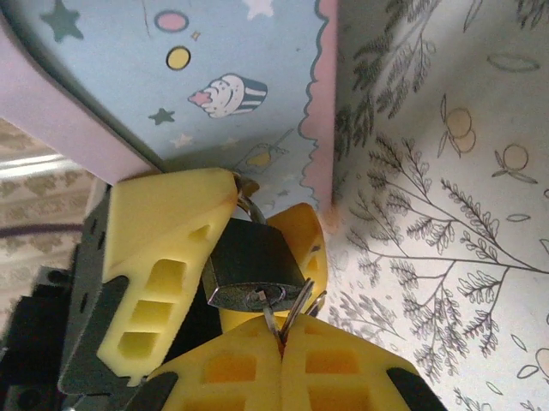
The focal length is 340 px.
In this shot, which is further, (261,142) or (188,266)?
(261,142)

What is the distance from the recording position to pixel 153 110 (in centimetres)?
8.6

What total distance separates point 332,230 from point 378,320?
61 millimetres

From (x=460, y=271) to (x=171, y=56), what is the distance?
0.354 feet

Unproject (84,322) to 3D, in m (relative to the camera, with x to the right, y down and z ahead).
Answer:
(-0.050, 0.030, 0.086)

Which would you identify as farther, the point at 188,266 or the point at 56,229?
the point at 56,229

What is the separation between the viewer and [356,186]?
6.69 inches

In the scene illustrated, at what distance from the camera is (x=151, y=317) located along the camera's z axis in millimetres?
94

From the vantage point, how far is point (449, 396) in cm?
13.1

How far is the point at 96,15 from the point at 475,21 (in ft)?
0.296

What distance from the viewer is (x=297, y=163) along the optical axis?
13.3cm

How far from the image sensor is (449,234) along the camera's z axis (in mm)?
112

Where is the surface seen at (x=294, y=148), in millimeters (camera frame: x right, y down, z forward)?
(6, -21, 123)

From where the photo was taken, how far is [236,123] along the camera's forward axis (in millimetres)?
100

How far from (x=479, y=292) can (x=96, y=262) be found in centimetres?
11.5

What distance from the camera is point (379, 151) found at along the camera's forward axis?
14.3 cm

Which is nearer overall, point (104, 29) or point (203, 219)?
point (104, 29)
